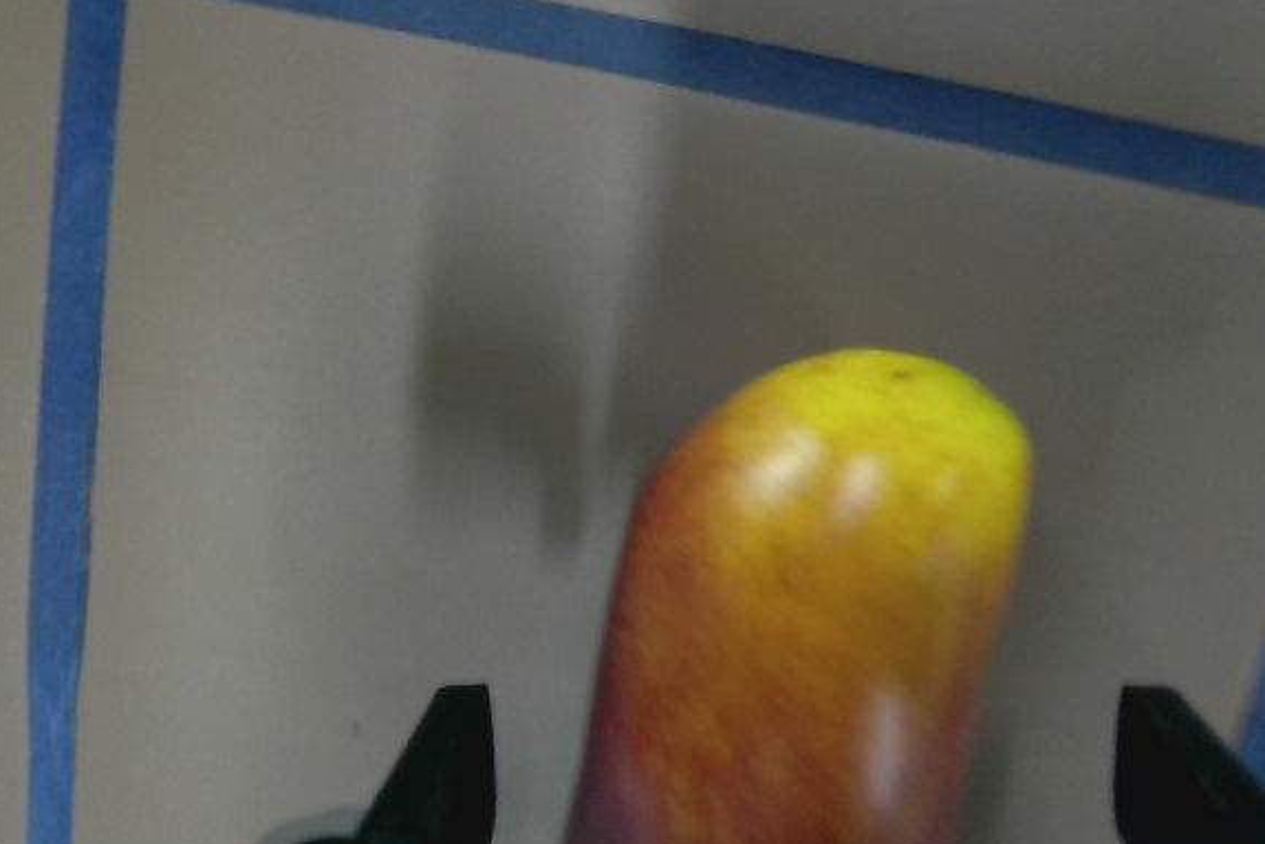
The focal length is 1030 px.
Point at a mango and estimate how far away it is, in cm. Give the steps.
Location: (816, 567)
Edge pixels: (611, 605), (980, 682)
Span in pixels = sqrt((980 - 611)^2 + (682 - 605)^2) = 377 px
Physical span ≈ 6.4 cm
Distance from the camera = focal length * physical span / span in pixels = 1030 * 6.4 / 377 = 17.5 cm
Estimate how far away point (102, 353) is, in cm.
19.7
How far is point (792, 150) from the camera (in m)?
0.18
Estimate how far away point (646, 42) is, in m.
0.18
